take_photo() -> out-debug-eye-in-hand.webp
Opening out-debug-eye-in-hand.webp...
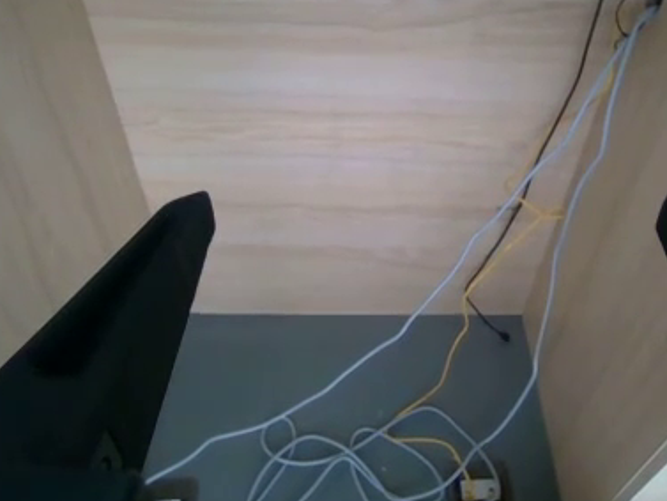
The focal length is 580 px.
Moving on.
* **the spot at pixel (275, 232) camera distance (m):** 1.115
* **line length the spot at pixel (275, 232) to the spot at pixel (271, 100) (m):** 0.283
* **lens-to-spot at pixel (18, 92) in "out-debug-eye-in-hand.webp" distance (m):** 0.687
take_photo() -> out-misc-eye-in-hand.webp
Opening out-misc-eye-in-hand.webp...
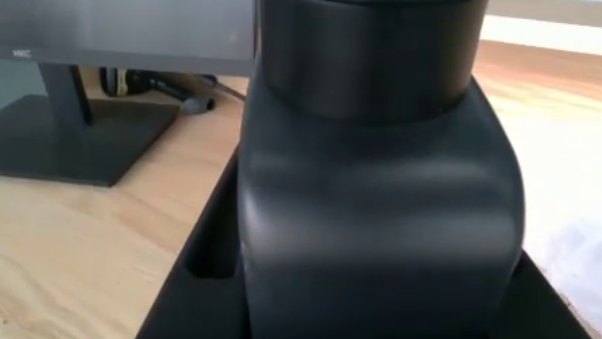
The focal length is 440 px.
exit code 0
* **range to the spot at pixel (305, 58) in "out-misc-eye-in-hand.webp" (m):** 0.062
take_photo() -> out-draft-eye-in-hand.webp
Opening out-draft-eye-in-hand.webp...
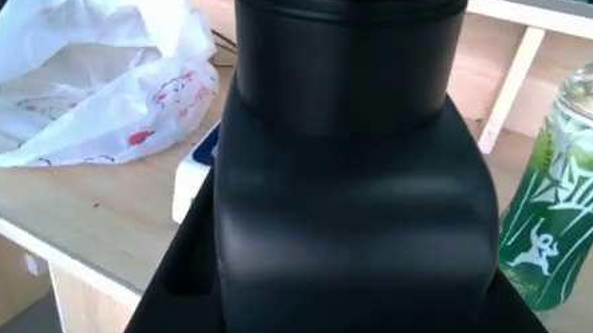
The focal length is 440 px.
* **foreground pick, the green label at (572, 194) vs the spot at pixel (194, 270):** spot at pixel (194, 270)
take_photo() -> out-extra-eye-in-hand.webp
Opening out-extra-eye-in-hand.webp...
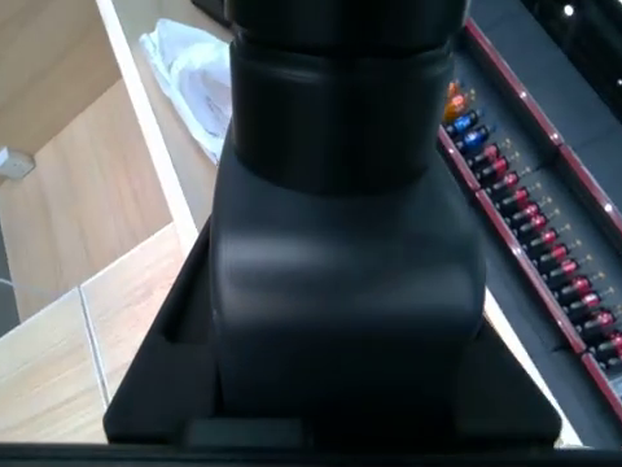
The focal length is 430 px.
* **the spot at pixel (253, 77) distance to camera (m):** 0.059
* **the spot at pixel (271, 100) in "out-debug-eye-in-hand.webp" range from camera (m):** 0.911
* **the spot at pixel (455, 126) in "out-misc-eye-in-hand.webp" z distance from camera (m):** 0.064
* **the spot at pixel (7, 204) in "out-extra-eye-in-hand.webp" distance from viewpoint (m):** 1.264
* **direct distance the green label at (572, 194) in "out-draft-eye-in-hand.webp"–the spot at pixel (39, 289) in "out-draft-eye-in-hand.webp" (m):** 1.520
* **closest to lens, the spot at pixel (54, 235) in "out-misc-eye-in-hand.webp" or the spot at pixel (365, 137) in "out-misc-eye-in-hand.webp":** spot at pixel (365, 137) in "out-misc-eye-in-hand.webp"
